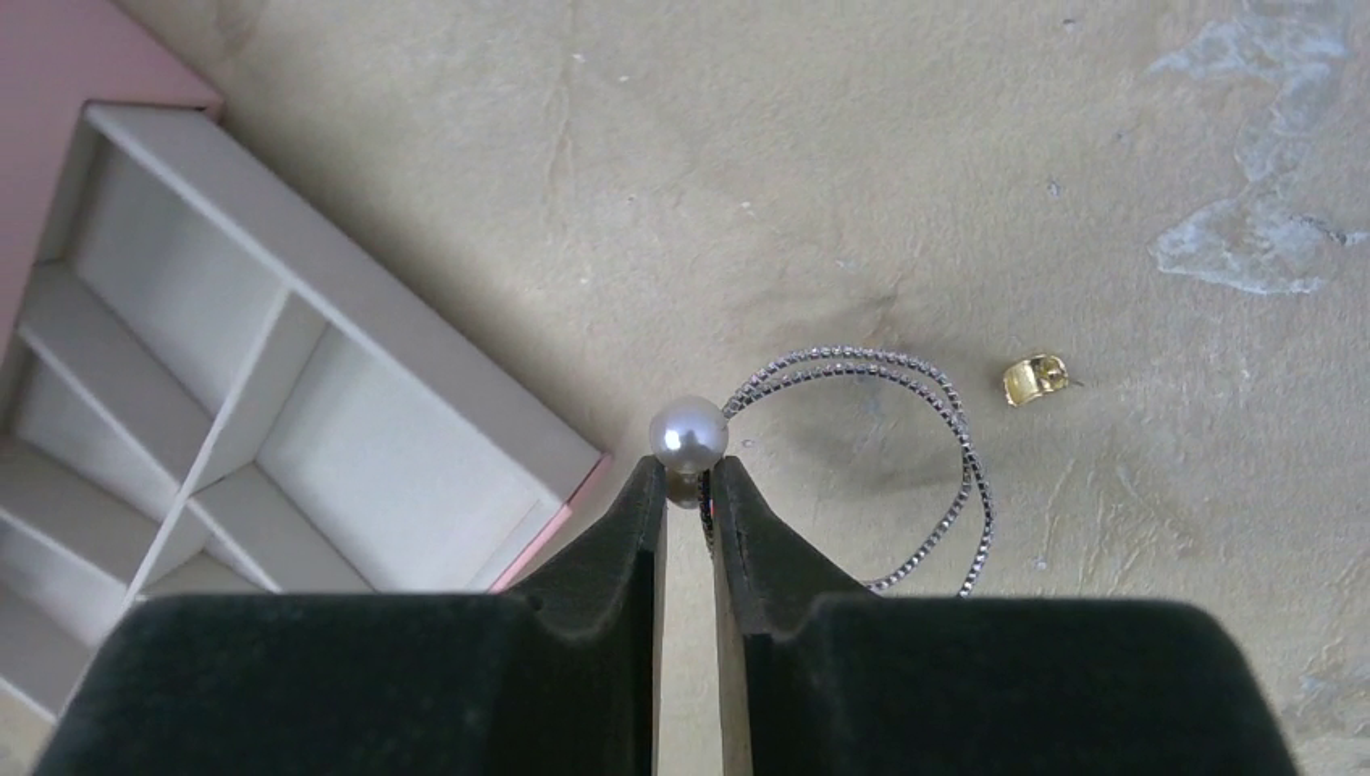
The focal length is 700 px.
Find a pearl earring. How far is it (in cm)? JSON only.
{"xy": [692, 421], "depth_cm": 13.6}
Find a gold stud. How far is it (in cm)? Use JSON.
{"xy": [1034, 379], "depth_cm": 16.2}
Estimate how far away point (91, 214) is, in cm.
19.7
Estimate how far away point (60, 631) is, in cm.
26.7
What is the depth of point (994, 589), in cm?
18.3
